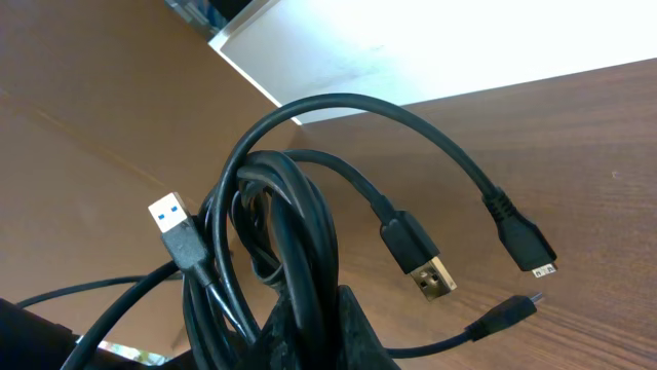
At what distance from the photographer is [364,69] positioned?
0.780 meters

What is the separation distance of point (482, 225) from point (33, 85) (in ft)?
3.283

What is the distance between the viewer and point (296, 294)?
79 mm

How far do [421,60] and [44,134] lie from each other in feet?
2.880

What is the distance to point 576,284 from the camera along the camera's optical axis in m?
0.384

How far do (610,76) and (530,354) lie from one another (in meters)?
0.422

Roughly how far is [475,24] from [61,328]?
64.1 centimetres

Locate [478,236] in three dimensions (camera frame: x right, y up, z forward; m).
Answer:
(0.230, -0.081, 0.500)

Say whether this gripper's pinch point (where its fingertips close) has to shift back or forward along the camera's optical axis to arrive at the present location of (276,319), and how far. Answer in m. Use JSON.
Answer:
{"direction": "back", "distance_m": 0.023}

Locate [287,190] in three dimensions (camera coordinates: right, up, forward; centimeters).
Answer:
(-1.2, -0.2, 10.2)

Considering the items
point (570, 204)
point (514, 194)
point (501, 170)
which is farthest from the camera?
point (501, 170)

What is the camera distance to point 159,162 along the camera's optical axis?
930mm

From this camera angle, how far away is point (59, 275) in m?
0.803

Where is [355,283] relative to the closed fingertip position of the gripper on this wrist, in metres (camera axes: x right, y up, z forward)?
(0.055, -0.149, 0.521)

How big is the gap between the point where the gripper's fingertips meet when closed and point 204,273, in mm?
66

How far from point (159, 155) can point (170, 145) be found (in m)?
0.043

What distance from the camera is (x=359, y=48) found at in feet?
2.386

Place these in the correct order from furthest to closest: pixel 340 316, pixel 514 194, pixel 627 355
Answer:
pixel 514 194 → pixel 627 355 → pixel 340 316

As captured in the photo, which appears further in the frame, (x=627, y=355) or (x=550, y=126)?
(x=550, y=126)

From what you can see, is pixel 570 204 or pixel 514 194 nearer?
pixel 570 204

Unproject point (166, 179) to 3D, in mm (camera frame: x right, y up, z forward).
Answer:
(-452, 12, 943)

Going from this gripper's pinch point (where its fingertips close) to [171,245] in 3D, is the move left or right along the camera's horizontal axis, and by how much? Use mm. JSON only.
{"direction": "left", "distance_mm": 66}

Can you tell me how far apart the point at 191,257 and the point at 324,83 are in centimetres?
82.7

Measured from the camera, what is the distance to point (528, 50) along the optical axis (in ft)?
1.790

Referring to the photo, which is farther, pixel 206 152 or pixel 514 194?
pixel 206 152

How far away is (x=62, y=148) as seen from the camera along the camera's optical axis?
802 mm

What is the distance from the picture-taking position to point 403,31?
0.634 metres
